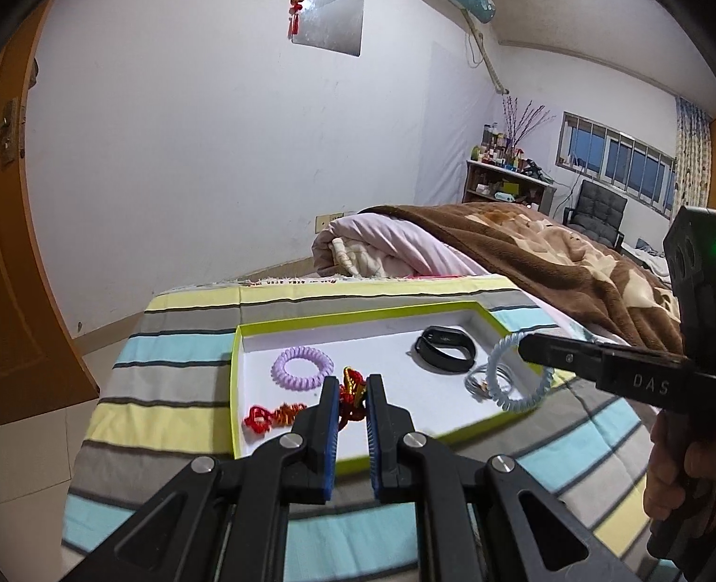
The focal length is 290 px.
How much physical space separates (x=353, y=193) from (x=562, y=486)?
1.56 meters

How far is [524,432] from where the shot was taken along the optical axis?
21.0cm

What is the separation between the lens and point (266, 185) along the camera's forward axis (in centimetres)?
118.5

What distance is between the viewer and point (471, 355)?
28.5cm

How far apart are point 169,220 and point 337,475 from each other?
114.7 cm

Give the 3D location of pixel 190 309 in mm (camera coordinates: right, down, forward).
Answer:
(-215, 21, 326)

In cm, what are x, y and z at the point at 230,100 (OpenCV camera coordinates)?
(-49.5, -76.9, 88.6)

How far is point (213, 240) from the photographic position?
112.2 centimetres

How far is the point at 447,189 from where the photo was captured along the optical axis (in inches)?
84.53

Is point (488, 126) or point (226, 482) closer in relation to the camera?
point (226, 482)

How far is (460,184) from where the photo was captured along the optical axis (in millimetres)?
2240

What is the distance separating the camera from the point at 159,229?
0.93 meters

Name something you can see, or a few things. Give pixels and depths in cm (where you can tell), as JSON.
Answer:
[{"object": "gold charm", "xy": [485, 383]}, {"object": "shallow tray", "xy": [365, 343], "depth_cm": 30.3}, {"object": "red knot ornament", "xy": [273, 416], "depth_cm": 20.2}, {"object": "rolled pink quilt", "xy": [379, 249], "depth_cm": 67.4}, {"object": "striped bedspread", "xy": [177, 376], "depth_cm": 23.0}, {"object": "light blue spiral hair tie", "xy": [518, 405]}]

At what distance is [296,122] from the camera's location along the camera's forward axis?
112.6 cm

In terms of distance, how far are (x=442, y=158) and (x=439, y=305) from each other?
6.493 ft

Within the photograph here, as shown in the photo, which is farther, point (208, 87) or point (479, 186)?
point (479, 186)

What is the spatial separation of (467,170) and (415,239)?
2030 millimetres

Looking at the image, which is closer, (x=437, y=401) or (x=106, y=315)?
(x=437, y=401)
